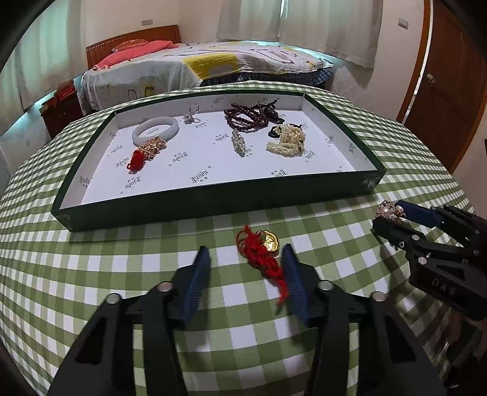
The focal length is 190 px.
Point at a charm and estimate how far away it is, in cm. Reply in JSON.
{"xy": [268, 238], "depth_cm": 13.3}
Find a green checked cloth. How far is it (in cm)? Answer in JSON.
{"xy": [240, 345], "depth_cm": 8.9}
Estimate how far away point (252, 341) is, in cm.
9.2
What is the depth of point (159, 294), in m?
0.069
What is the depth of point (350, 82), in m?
1.185
